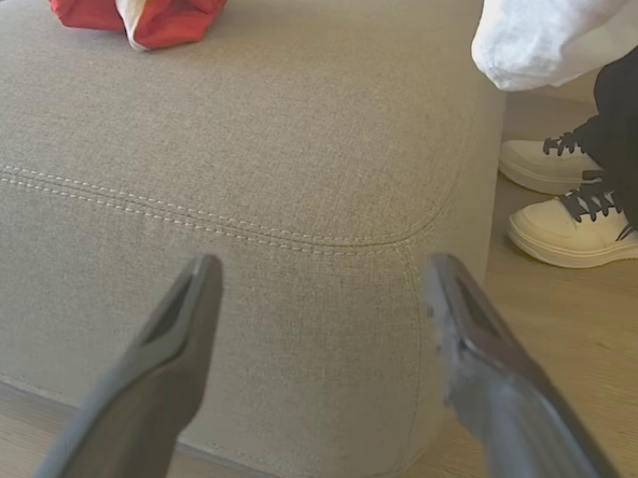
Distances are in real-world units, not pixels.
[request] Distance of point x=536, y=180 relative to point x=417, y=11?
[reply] Approximately 55.5 centimetres.
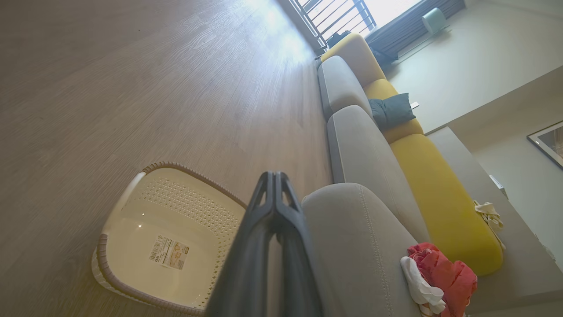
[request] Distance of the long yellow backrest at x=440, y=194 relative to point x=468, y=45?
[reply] Approximately 214.3 centimetres.
